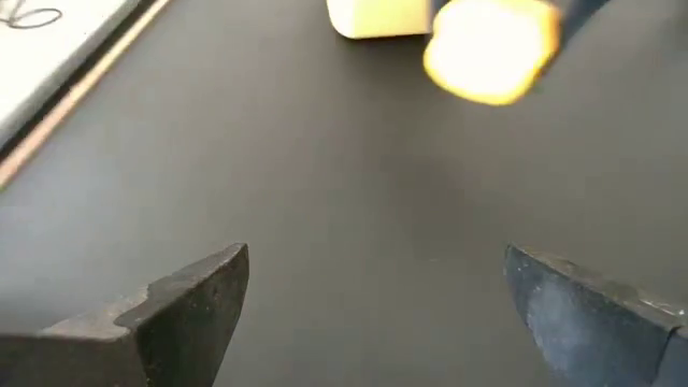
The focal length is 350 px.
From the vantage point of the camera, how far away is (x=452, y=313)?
0.290 meters

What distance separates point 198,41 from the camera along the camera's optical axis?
17.45 inches

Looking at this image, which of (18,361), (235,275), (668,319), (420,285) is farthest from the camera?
(420,285)

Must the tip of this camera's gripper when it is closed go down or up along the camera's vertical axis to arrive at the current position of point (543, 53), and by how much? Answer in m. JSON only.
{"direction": "up", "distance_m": 0.106}

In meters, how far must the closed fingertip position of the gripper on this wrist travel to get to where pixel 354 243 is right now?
0.211

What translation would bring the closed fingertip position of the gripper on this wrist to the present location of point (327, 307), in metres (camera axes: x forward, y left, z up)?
(0.185, 0.027, -0.075)

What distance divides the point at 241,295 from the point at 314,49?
0.393m

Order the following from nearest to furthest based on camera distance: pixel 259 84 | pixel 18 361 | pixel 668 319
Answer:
1. pixel 18 361
2. pixel 668 319
3. pixel 259 84

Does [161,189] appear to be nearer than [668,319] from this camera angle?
No

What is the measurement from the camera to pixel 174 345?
68mm

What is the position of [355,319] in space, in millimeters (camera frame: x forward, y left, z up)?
(290, -7, -102)

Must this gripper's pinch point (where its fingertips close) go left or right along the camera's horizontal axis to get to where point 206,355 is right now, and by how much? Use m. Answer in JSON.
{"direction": "left", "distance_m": 0.043}

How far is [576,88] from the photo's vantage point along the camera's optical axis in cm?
39.7

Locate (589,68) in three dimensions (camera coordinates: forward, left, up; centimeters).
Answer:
(41.0, -28.9, 15.4)

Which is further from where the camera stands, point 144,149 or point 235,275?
point 144,149

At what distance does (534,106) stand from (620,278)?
0.194 m

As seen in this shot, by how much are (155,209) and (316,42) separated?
10.78 inches

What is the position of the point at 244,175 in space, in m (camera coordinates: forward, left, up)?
(0.354, 0.104, 0.022)

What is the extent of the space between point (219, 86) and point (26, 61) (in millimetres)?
241

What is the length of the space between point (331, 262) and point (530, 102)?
286 mm

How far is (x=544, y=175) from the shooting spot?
13.66 inches

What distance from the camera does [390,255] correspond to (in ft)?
1.029

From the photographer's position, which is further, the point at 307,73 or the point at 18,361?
the point at 307,73

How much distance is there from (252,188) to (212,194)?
0.040m

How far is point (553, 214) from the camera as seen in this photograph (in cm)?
32.8

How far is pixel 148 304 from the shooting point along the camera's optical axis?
2.61 inches

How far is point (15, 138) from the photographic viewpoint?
0.375m
